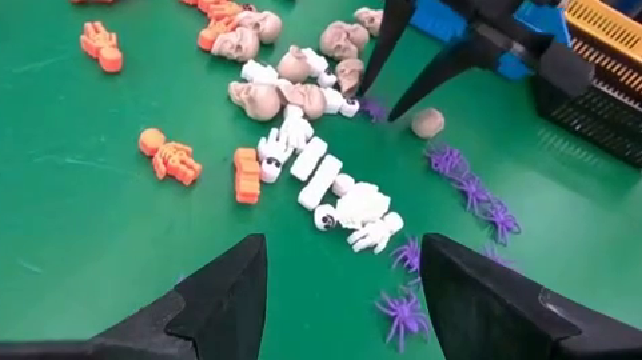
How much more must the gripper move forward for its fingers to be level with the cream skull figurine at (236,43)? I need it in meters. Answer in JSON.
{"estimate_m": 0.178}
right shift needed to reach the cream skull figurine at (236,43)? Answer in JSON.
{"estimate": false}
Does the ray from the fingers go within 0.05 metres of the small purple spider at (470,184)? Answer in JSON.
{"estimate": false}
State the up/down offset of the cream skull figurine at (236,43) from the gripper's pointing line in the gripper's own frame. I need it in meters. Answer in JSON. Use signs: + is down.
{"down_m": -0.043}
Still short of the small purple spider at (470,184) after the jaws advance 0.1 metres straight ahead? Answer in JSON.
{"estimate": true}
